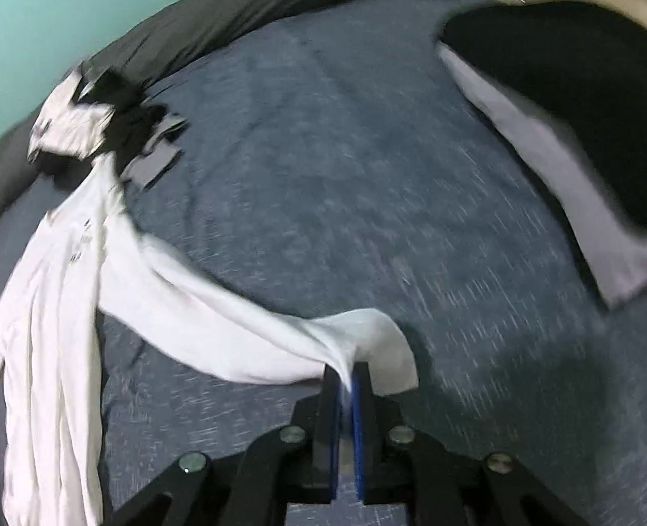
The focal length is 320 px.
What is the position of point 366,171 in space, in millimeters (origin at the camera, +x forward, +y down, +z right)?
(267, -79, 36)

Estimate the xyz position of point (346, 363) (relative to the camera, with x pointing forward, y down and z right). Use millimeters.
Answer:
(133, 43, 10)

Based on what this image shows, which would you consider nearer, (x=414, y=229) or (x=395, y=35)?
(x=414, y=229)

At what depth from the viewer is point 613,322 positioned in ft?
0.454

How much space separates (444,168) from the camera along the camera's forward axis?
24.4 cm

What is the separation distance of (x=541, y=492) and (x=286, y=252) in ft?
0.742

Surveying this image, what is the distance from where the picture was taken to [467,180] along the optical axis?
230mm

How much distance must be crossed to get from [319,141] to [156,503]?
12.51 inches

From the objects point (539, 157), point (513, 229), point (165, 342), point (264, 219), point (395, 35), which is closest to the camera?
point (539, 157)

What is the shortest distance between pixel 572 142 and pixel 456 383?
15.3 cm

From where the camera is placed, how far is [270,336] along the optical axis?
0.570ft

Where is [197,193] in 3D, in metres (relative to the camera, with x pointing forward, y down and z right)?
(0.331, -0.078, -0.140)

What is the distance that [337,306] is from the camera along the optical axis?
0.696ft

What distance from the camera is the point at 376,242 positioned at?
0.228 m

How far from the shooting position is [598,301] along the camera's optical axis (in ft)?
0.489

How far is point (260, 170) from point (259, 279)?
0.131m

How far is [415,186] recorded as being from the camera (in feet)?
0.796

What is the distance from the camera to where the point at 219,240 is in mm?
281

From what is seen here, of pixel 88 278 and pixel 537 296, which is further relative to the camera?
pixel 88 278

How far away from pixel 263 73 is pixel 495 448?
0.564 meters

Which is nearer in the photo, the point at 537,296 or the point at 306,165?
the point at 537,296

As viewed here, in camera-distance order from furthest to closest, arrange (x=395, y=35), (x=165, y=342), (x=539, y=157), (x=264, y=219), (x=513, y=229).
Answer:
(x=395, y=35)
(x=264, y=219)
(x=165, y=342)
(x=513, y=229)
(x=539, y=157)

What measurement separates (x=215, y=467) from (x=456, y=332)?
0.498 feet
